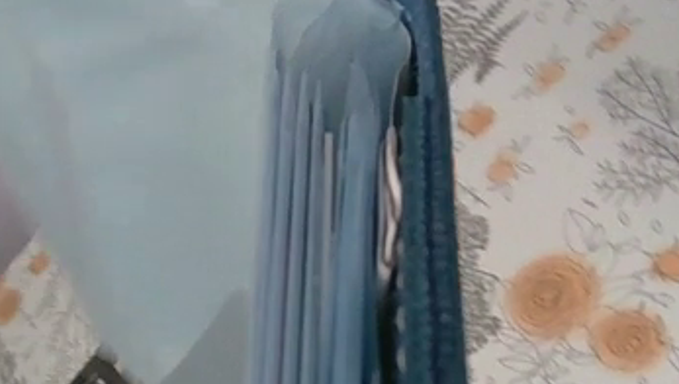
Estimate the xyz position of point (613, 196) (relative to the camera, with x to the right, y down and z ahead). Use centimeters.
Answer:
(12.5, 0.3, 38.9)

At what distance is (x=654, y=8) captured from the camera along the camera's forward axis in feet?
1.427

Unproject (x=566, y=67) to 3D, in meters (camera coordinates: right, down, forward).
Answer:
(0.116, -0.062, 0.443)

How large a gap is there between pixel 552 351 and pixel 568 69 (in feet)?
0.510

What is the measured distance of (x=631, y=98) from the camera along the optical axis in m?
0.413

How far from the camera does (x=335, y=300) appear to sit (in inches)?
2.82

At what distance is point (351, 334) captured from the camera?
70 millimetres

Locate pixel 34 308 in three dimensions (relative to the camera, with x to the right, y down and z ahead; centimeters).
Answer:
(-21.2, 8.1, 57.3)

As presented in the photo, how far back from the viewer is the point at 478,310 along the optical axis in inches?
15.44

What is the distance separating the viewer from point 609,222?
0.383 meters

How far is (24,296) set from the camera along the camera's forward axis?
58.6 centimetres

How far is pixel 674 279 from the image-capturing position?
0.353 m

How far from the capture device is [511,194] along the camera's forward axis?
41.9cm
